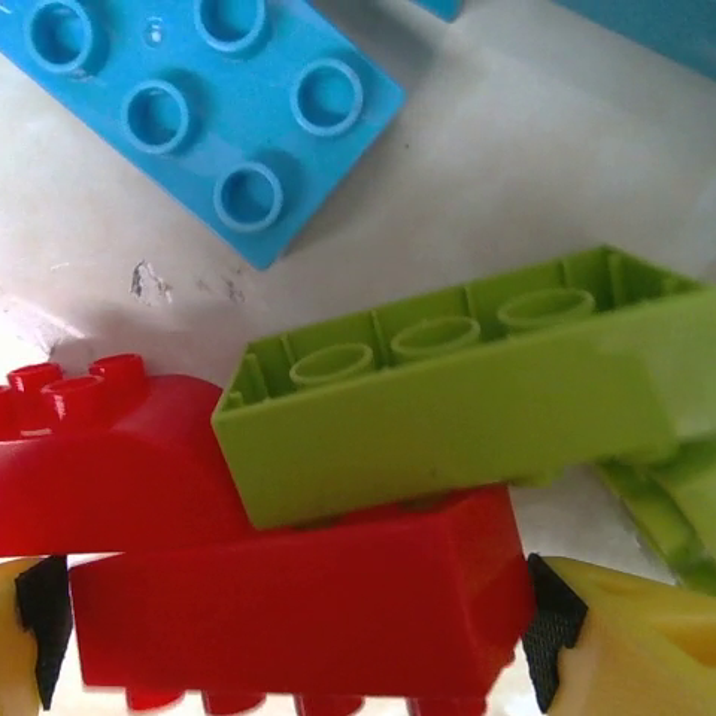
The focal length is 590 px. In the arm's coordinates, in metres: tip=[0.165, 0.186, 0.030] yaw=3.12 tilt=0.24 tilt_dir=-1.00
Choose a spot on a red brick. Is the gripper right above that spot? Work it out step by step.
Red brick: pixel (305, 589)
Spot straight below the gripper: (293, 586)
Offset right in the image ≈ 0.003 m
Offset up in the image ≈ 0.008 m
Image right, in the arm's axes = (cos(yaw), sin(yaw)) = (cos(3.12), sin(3.12)) = (-1.000, 0.022)
Image up, in the arm's axes = (-sin(yaw), cos(yaw)) = (-0.022, -1.000)
Move = offset right × image right + offset up × image up = 0.003 × (-1.000, 0.022) + 0.008 × (-0.022, -1.000) = (-0.003, -0.008) m
Target = tip + move = (0.165, 0.186) + (-0.003, -0.008) = (0.162, 0.178) m
Distance to move = √((-0.003)² + (-0.008)²) = 0.009 m
Lined up (within 0.02 m)? 0.009 < 0.02, so yes
